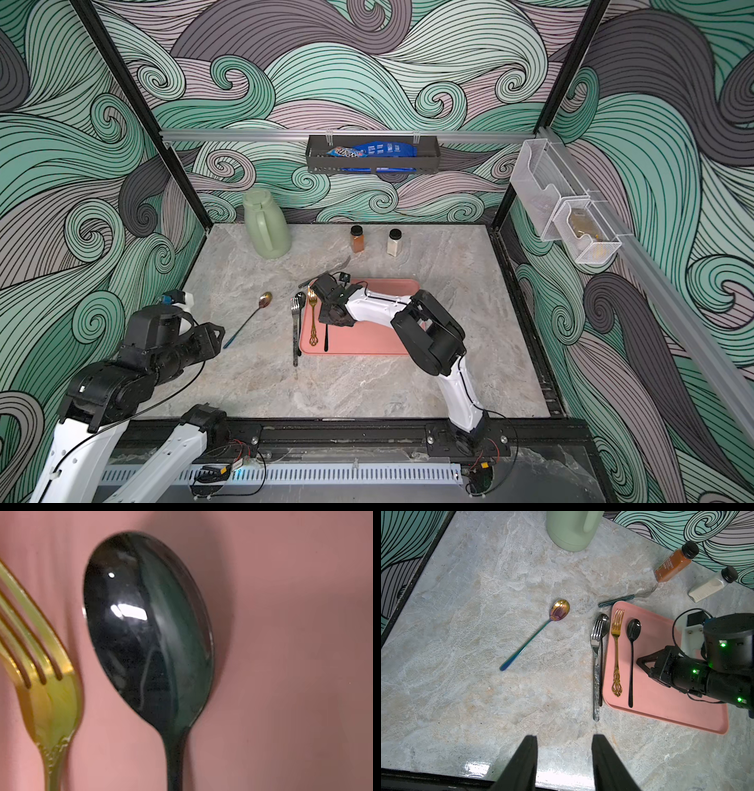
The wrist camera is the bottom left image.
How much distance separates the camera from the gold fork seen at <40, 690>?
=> 12.5 cm
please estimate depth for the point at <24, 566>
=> 13.7 cm
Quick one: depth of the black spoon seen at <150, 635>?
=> 9.2 cm
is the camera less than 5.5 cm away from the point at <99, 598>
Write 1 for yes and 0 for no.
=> 0
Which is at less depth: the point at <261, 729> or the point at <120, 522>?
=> The point at <261, 729>
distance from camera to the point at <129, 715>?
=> 11.5 cm
